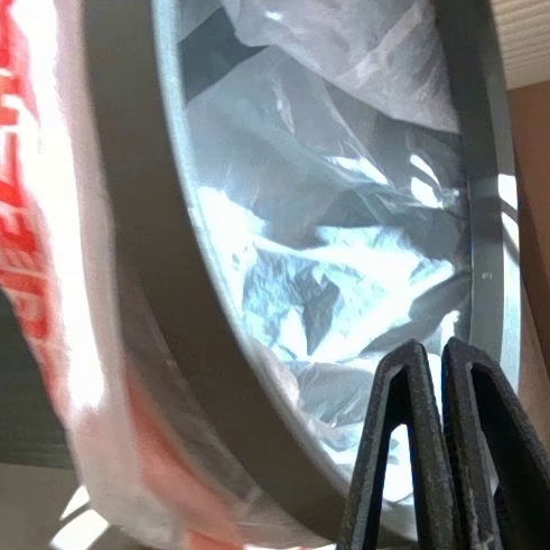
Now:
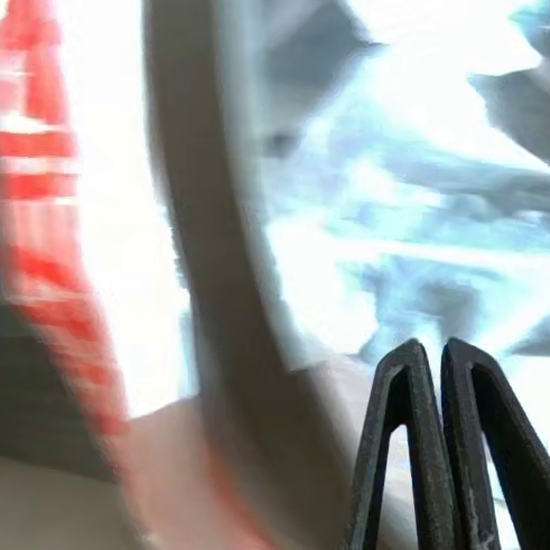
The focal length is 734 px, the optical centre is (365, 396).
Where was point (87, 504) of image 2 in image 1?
out of view
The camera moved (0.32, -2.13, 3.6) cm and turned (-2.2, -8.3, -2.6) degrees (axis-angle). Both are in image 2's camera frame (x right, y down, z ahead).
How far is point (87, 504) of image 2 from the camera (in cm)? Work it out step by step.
Match in image 1: out of view, so can't triangulate
Estimated depth ~ 42.1 cm
